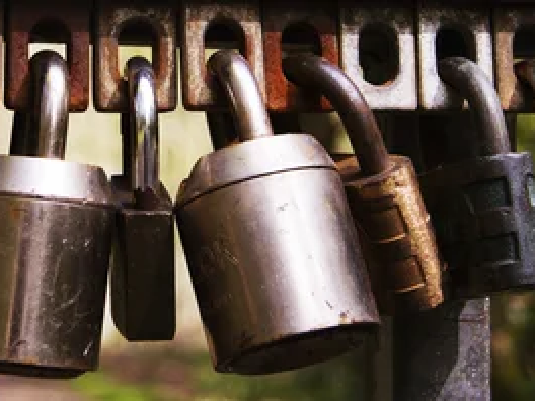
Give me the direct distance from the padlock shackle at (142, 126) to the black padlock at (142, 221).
3.4 cm
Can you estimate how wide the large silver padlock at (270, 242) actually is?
5.8 cm
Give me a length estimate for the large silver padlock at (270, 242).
11.3 cm
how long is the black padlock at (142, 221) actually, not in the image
10.0 cm
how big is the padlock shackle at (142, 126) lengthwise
4.7 cm
